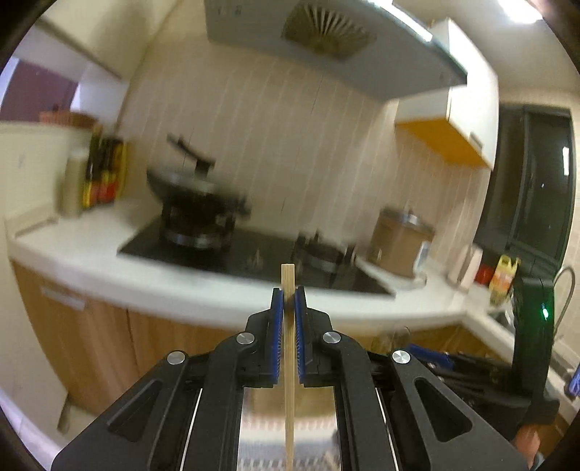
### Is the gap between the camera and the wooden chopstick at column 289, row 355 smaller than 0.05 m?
no

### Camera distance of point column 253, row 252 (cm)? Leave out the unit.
62.0

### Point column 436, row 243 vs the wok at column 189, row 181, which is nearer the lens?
wok at column 189, row 181

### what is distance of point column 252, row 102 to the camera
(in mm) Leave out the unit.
772

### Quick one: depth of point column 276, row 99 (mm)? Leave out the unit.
792

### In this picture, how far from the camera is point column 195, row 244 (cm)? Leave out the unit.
53.1

